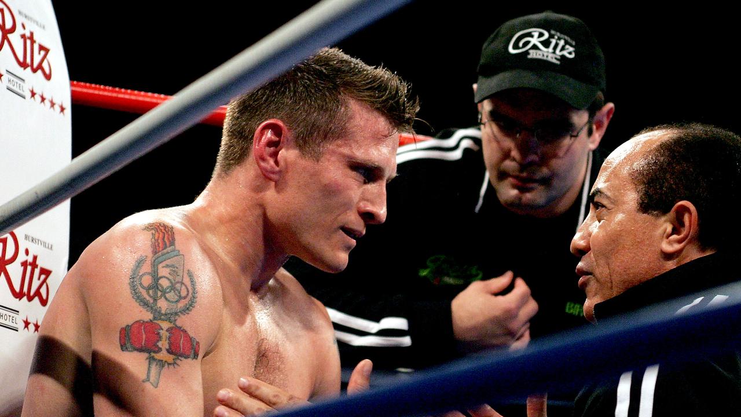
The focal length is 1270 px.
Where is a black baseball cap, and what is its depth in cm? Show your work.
Position in the image: (543, 58)
Endpoints: (481, 55), (604, 61)
Apparent span = √((604 - 481)² + (61 - 55)²) = 123 px
Physical span ≈ 19.0 cm
Depth = focal length × physical span / apparent span = 1270 × 19.0 / 123 = 196.2 cm
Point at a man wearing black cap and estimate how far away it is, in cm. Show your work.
Position in the image: (484, 211)
Endpoints: (386, 368), (590, 36)
Apparent span = √((590 - 386)² + (368 - 36)²) = 390 px
Physical span ≈ 60.1 cm
Depth = focal length × physical span / apparent span = 1270 × 60.1 / 390 = 195.7 cm
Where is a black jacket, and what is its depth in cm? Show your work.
Position in the image: (444, 258)
Endpoints: (330, 313), (597, 171)
Apparent span = √((597 - 330)² + (313 - 171)²) = 302 px
Physical span ≈ 47.6 cm
Depth = focal length × physical span / apparent span = 1270 × 47.6 / 302 = 200.2 cm
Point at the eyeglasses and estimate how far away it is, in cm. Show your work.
Position in the image: (542, 136)
Endpoints: (479, 123), (573, 140)
Apparent span = √((573 - 479)² + (140 - 123)²) = 96 px
Physical span ≈ 14.6 cm
Depth = focal length × physical span / apparent span = 1270 × 14.6 / 96 = 193.1 cm
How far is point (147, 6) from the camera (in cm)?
264.1
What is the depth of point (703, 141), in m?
1.50
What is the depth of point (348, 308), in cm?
191.3
